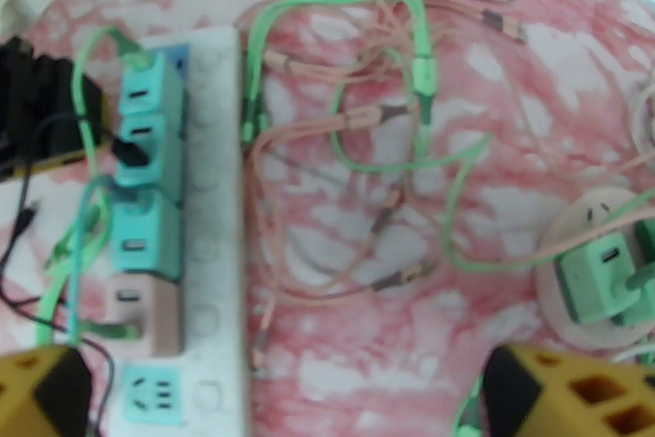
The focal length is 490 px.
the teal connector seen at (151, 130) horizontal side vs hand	Left.
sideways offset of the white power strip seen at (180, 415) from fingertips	0.058 m left.
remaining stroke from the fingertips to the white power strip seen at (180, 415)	0.073 m.
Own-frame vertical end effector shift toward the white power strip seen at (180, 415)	Down.
